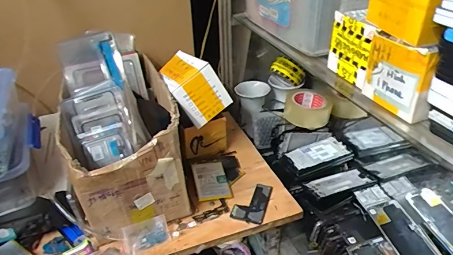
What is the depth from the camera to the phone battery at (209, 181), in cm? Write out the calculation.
Edges: (208, 162), (216, 199)
Real span across the view: about 7.7 cm
Apparent span = sqrt((216 - 208)^2 + (199 - 162)^2) = 38 px
Focal length: about 350 px
Depth = focal length * real span / apparent span = 350 * 7.7 / 38 = 70.9 cm
